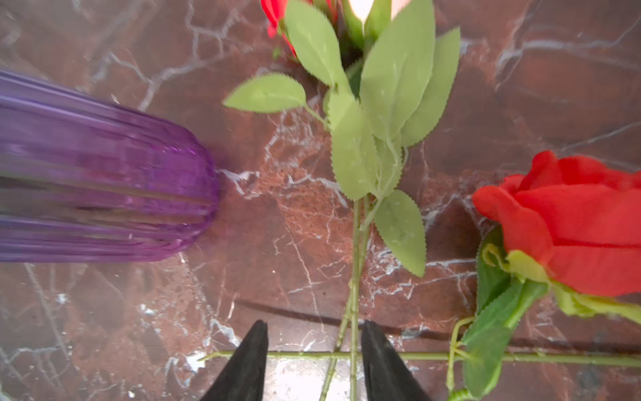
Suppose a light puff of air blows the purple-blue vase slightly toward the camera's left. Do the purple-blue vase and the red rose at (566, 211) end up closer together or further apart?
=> further apart
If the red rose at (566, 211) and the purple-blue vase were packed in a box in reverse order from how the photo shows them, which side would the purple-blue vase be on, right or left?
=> right
